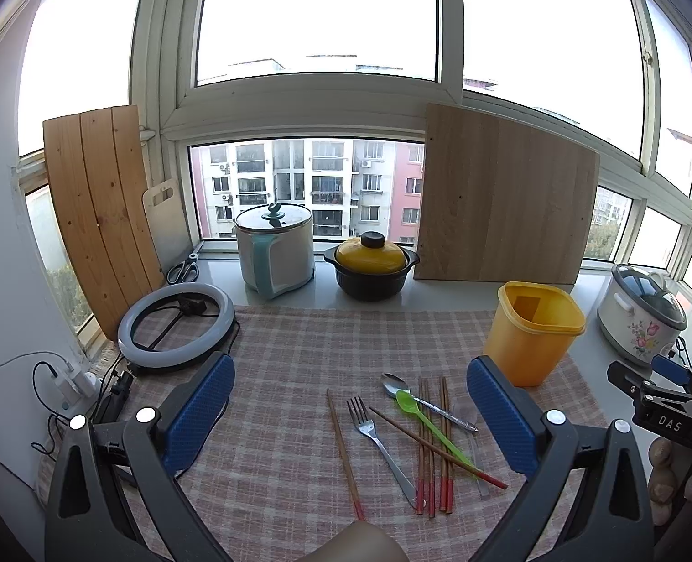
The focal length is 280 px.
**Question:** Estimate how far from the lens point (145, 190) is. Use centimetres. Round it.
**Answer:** 50

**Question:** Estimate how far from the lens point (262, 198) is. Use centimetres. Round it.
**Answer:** 71

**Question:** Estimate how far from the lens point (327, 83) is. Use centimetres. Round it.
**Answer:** 50

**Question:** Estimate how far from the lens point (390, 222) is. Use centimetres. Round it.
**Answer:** 74

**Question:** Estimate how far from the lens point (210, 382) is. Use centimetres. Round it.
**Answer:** 9

